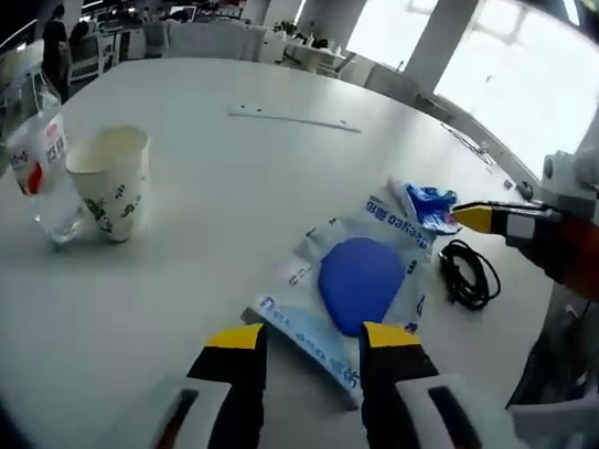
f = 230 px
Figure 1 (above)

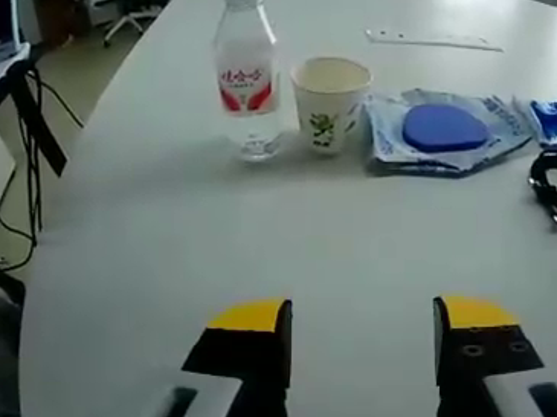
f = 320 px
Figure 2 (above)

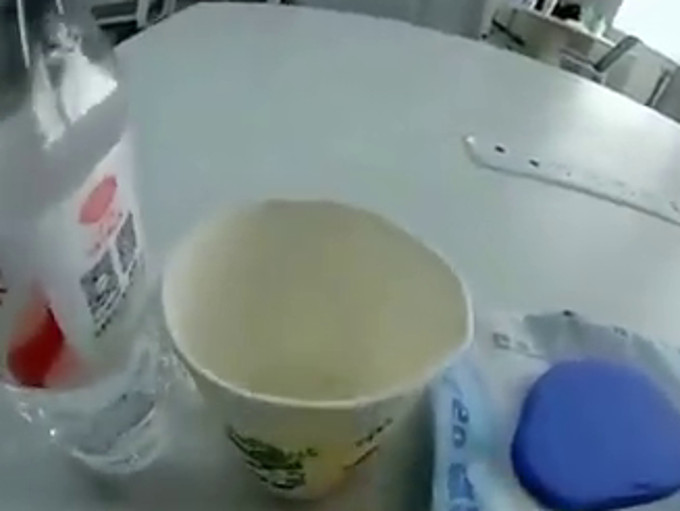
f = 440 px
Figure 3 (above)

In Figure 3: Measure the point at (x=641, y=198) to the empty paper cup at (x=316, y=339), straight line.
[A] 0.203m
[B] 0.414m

[B]

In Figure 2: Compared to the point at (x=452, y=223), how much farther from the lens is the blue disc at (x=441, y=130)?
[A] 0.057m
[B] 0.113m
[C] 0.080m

[A]

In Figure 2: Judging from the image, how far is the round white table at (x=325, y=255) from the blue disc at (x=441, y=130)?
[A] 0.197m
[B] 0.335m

[A]

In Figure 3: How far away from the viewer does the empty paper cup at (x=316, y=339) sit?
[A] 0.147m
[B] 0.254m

[A]

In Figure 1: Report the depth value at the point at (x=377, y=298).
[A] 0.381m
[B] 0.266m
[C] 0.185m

[C]

